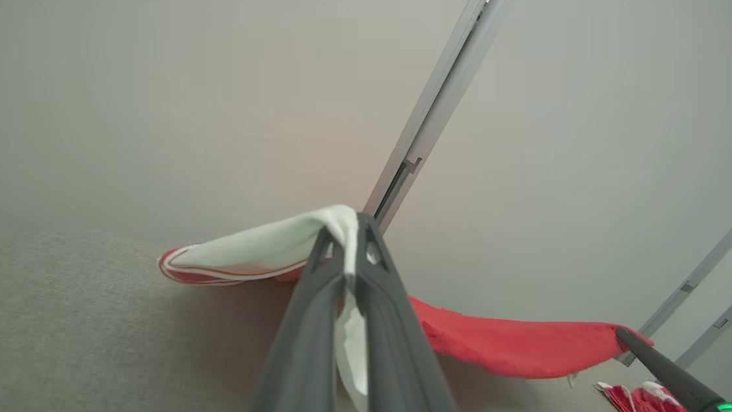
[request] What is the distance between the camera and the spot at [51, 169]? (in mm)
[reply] Roughly 490 mm
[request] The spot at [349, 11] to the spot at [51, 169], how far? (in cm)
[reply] Roughly 55 cm
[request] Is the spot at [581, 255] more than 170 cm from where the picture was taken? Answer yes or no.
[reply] No
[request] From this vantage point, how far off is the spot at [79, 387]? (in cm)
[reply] Roughly 18 cm
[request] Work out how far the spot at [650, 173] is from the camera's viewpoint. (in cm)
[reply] Roughly 77 cm
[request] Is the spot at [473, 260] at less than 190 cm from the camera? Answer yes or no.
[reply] Yes
